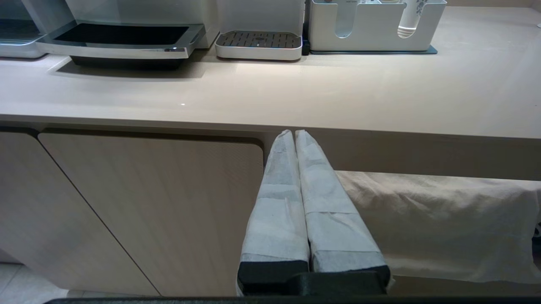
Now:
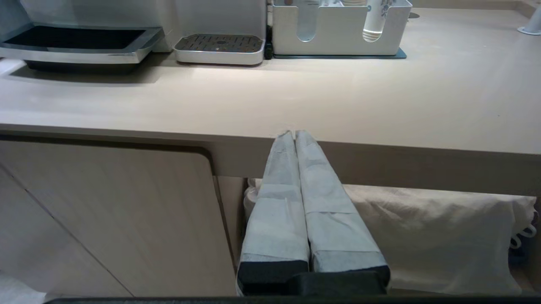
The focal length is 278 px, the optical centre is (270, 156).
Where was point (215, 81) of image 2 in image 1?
[259, 75]
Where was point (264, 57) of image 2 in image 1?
[302, 53]
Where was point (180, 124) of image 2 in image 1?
[237, 115]
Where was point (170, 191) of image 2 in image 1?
[218, 182]
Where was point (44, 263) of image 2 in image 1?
[73, 259]
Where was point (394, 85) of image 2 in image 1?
[431, 79]
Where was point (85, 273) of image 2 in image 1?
[112, 269]
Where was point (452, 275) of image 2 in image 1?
[477, 264]
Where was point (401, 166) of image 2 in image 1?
[447, 154]
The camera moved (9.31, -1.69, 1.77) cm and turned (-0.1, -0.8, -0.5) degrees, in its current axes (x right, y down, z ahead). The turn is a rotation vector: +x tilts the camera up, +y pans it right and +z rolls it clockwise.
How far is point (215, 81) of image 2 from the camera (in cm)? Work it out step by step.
In image 1: (259, 75)
Lens distortion: small
With the camera's turn undone = (259, 75) rotated by (0.1, 0.8, 0.5) degrees = (264, 74)
Disparity in x = 264 - 215 = 49 px
Pixels from centre = 264 - 270 = -6 px
Depth = (focal length * move right - pixels from centre * move ahead) / disparity = (278 * 9.31 - (-6) * 1.77) / 49 = (2588.18 - (-10.62)) / 49 = 2598.8 / 49 = 53.0 cm
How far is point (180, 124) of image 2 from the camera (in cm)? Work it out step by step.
In image 1: (237, 115)
Lens distortion: small
With the camera's turn undone = (237, 115) rotated by (0.1, 0.8, 0.5) degrees = (241, 114)
Disparity in x = 241 - 180 = 61 px
Pixels from centre = 241 - 270 = -29 px
Depth = (focal length * move right - pixels from centre * move ahead) / disparity = (278 * 9.31 - (-29) * 1.77) / 61 = (2588.18 - (-51.33)) / 61 = 2639.51 / 61 = 43.3 cm
